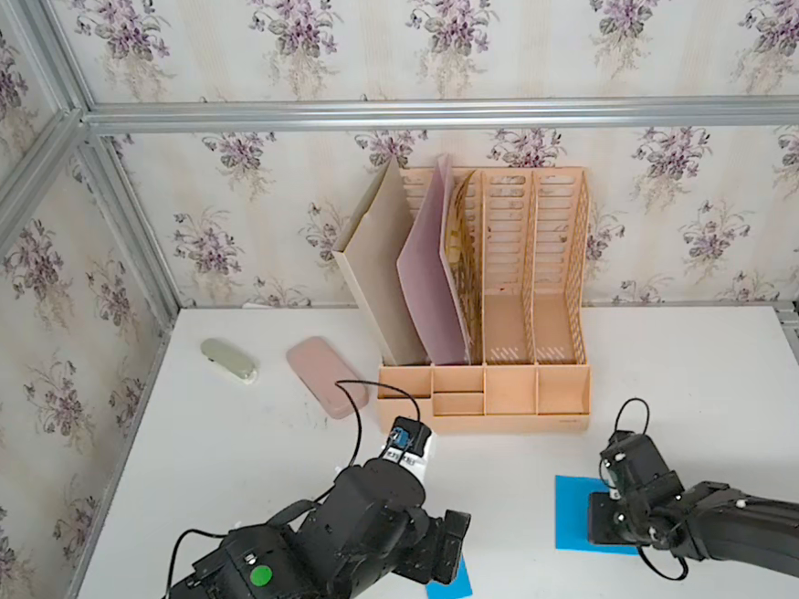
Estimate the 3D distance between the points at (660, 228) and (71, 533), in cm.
104.9
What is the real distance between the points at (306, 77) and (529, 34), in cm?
32.1
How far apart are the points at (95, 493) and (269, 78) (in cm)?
67.3
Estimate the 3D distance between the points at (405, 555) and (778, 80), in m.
0.854
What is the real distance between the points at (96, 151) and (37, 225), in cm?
15.8
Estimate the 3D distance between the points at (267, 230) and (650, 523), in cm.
81.1
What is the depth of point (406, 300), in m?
0.931
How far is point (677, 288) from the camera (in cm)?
125.4
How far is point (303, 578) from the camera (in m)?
0.490
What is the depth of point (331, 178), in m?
1.071
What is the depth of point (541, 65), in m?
0.952
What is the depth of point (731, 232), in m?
1.173
